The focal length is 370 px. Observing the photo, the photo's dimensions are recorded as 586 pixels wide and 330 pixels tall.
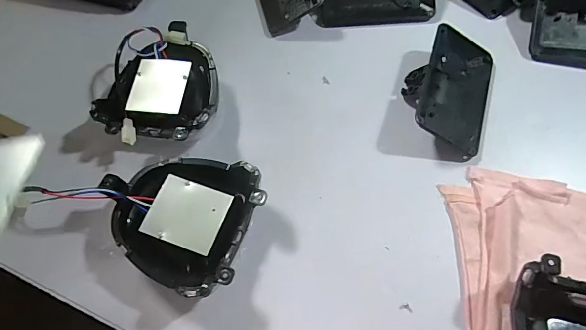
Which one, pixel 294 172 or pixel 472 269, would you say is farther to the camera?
pixel 294 172

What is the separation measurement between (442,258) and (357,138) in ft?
0.53

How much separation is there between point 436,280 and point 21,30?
2.089 ft

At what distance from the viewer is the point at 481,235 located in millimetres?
377

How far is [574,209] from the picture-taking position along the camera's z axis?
1.263ft

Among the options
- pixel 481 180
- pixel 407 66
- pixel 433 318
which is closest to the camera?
pixel 433 318

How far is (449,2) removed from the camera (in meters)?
0.53

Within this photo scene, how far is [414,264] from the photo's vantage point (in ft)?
1.22

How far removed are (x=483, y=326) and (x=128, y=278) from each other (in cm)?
34.3

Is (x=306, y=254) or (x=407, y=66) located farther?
(x=407, y=66)

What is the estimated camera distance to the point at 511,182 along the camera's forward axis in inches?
15.85

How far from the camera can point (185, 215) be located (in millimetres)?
354

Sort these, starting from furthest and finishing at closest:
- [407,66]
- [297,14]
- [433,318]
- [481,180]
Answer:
[297,14] → [407,66] → [481,180] → [433,318]

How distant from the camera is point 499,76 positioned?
51.8 cm

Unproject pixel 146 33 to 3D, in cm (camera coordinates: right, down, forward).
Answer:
(-18.1, -16.2, 45.8)

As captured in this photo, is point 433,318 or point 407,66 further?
point 407,66

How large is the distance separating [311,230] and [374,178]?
9.5 cm

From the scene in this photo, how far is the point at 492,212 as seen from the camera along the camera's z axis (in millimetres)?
381

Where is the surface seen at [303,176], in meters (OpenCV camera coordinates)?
(0.012, 0.013, 0.423)

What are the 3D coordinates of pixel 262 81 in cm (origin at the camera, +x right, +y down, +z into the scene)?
(-4.0, -10.9, 48.5)

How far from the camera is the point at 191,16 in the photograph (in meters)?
0.54

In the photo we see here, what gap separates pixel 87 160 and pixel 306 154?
0.26 meters

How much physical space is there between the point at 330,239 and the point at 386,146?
0.430 feet
